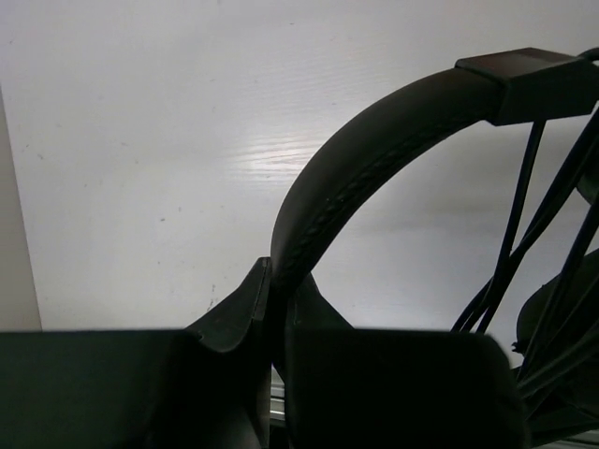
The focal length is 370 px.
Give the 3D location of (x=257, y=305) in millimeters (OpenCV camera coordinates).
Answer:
(-11, 20, 96)

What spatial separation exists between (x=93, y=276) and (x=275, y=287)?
42.1 centimetres

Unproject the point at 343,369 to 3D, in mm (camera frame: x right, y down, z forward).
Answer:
(4, 12, 32)

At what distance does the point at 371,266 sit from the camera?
33.8 centimetres

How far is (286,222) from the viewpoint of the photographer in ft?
0.336

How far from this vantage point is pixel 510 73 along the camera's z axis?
0.284 ft

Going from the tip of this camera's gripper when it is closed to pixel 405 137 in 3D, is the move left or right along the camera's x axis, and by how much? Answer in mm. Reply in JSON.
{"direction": "right", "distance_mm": 31}

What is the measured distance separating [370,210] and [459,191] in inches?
2.96

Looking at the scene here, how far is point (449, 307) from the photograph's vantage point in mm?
322

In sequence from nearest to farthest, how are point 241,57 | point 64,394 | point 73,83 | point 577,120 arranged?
point 64,394 → point 577,120 → point 241,57 → point 73,83

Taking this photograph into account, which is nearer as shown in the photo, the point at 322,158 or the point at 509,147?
the point at 322,158

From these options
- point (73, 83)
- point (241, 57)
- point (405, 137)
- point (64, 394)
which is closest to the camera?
point (64, 394)

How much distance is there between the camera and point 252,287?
0.110 meters

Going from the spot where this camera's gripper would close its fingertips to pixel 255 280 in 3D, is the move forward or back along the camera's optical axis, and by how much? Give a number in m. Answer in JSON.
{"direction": "back", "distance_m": 0.031}

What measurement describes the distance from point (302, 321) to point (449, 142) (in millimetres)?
265

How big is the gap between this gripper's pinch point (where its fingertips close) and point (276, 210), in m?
0.211

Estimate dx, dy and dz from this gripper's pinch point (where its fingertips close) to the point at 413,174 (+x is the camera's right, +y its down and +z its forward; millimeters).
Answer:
(103, -62, 164)

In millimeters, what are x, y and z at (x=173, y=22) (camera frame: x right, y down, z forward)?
(-124, -202, 359)

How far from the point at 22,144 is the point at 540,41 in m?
0.549

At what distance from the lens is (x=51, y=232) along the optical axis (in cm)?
45.4

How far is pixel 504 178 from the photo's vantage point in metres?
0.293

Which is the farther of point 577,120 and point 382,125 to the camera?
point 577,120

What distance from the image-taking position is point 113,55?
1.266 feet

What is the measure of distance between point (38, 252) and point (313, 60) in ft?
1.363

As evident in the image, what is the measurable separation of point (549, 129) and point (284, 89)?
0.721 ft

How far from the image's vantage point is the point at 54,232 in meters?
0.452

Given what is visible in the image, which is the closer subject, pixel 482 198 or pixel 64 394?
pixel 64 394
